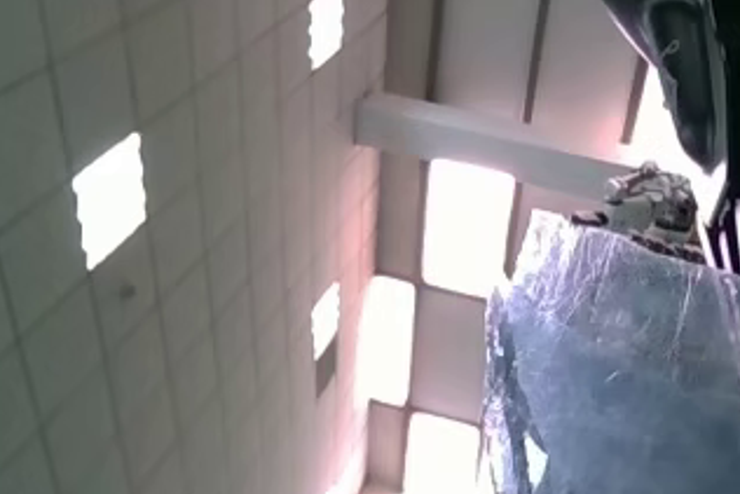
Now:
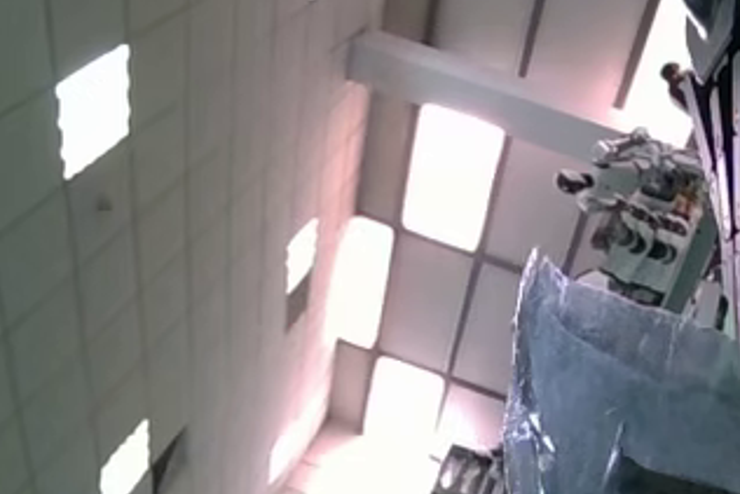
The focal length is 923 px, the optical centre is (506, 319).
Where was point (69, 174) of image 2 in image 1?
[91, 265]
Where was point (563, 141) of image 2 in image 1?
[574, 182]
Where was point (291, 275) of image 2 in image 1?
[317, 340]
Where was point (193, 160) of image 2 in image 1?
[211, 238]
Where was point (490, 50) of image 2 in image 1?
[493, 99]
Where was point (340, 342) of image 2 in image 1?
[372, 403]
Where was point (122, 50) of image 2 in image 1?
[134, 138]
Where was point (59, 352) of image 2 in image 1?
[96, 440]
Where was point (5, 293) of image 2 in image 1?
[39, 388]
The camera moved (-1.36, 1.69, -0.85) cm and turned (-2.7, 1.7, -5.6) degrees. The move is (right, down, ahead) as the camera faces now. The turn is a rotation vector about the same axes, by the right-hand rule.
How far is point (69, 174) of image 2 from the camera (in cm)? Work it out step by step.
Match in image 1: (91, 265)
Lens distortion: small
With the camera's turn undone = (91, 265) rotated by (2.7, -1.7, 5.6) degrees = (65, 178)
Disparity in x = 65 - 69 = -4 px, too small to triangulate
Estimated depth ≈ 463.5 cm
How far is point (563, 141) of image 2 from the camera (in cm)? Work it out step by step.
Match in image 1: (574, 182)
Lens distortion: small
With the camera's turn undone = (574, 182) rotated by (2.7, -1.7, 5.6) degrees = (562, 144)
Disparity in y = 144 - 141 = 3 px, too small to triangulate
Estimated depth ≈ 777.3 cm
